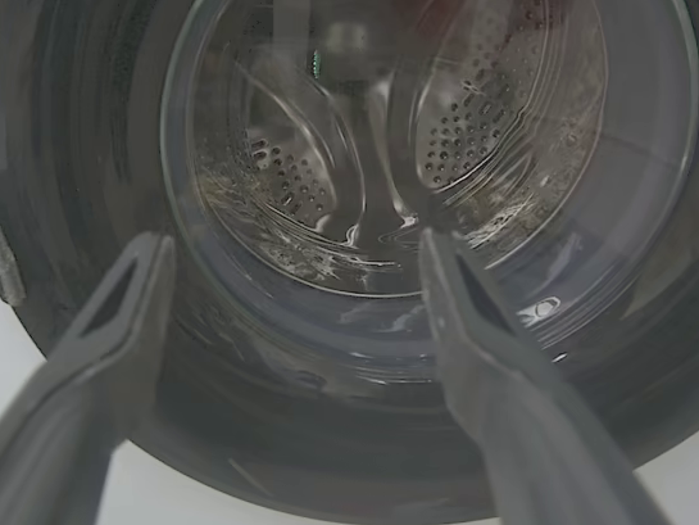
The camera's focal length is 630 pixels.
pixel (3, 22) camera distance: 27.2 centimeters
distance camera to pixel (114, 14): 28.8 centimeters
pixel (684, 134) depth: 36.7 centimeters
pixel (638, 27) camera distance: 34.8 centimeters
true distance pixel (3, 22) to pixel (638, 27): 33.1 centimeters
